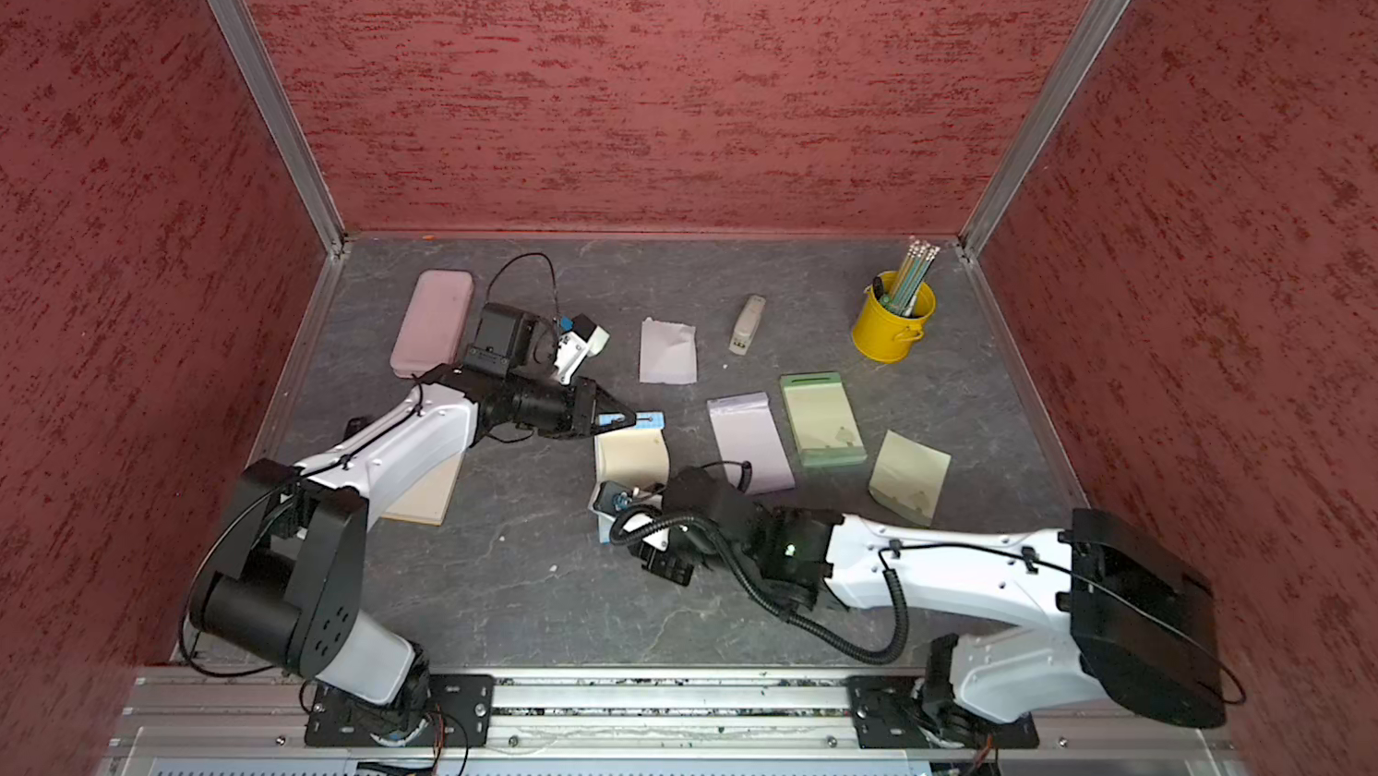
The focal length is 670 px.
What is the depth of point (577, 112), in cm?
105.5
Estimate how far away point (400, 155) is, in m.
1.130
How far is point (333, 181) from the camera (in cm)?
117.7
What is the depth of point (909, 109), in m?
1.055
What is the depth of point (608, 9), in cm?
92.2
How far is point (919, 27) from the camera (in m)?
0.947
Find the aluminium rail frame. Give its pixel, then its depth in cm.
(563, 766), 73.1 cm
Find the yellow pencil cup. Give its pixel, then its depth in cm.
(881, 334), 101.8 cm
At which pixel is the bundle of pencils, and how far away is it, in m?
(917, 257), 0.979 m
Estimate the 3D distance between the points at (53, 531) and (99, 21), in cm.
52.7
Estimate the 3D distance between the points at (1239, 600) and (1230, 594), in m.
0.014
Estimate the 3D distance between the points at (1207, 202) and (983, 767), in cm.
68.5
